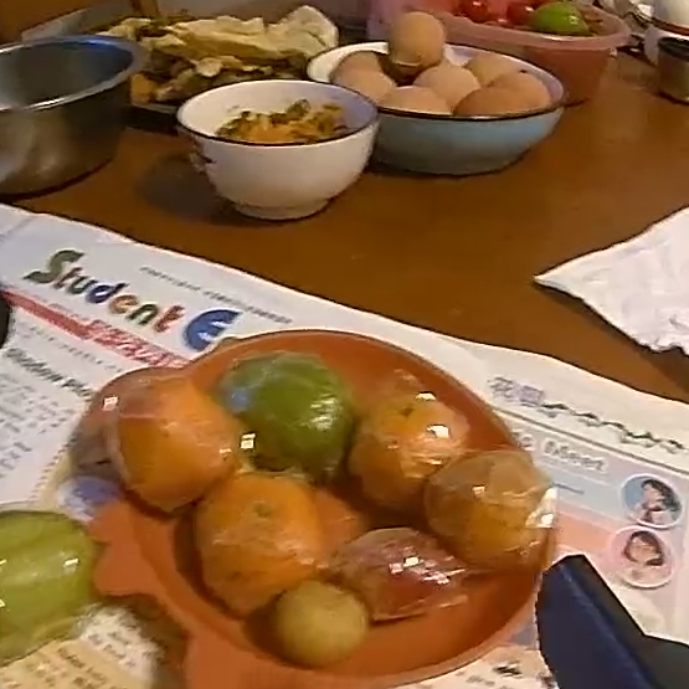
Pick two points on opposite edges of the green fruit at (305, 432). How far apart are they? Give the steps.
Physical size ≈ 5.0 cm
Edge pixels: (258, 355), (332, 475)
Apparent size = √((332 − 258)² + (475 − 355)²) = 141 px
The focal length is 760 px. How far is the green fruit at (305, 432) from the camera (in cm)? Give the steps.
Depth = focal length × physical size ÷ apparent size = 760 × 5.0 ÷ 141 = 27.0 cm
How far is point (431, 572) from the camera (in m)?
0.207
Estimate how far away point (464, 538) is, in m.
0.209
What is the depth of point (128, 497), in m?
0.241
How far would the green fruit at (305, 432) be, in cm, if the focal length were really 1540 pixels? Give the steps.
Depth = focal length × physical size ÷ apparent size = 1540 × 5.0 ÷ 141 = 54.6 cm
